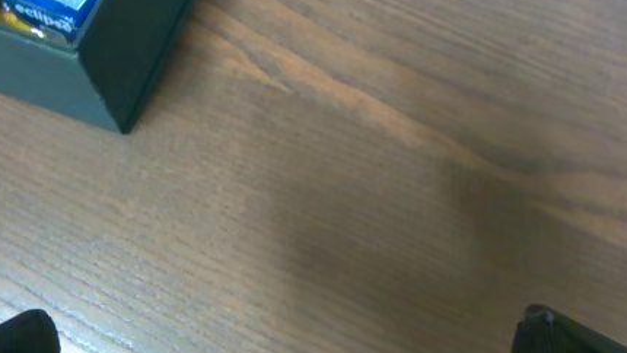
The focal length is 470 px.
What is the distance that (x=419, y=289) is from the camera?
23.9 centimetres

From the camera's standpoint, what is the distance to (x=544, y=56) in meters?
0.29

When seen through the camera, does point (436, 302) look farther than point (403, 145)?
No

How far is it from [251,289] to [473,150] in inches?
5.58

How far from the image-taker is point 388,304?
23.4cm

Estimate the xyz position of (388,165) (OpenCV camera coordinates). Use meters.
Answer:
(0.039, -0.006, 0.256)

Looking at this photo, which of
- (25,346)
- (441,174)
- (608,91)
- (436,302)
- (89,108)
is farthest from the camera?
(608,91)

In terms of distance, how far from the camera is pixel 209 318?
8.60 inches

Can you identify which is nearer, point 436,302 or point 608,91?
point 436,302

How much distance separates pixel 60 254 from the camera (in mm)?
215

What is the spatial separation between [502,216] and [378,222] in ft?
0.22

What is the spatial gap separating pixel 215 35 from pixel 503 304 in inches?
8.22

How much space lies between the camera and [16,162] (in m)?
0.22

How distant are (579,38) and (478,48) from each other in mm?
69

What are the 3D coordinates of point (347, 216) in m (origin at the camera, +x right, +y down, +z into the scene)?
(0.017, 0.020, 0.244)

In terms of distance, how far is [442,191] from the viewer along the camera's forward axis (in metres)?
0.26

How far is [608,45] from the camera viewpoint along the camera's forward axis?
0.999ft

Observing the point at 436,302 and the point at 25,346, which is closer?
the point at 25,346

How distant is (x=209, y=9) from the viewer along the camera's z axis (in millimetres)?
267

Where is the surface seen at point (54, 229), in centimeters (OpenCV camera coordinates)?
(-12.4, 2.6, 21.8)

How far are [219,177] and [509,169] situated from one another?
15.8 cm

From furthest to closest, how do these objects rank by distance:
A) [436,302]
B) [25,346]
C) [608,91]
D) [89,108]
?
[608,91] > [436,302] > [89,108] > [25,346]

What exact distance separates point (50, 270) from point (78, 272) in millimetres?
13
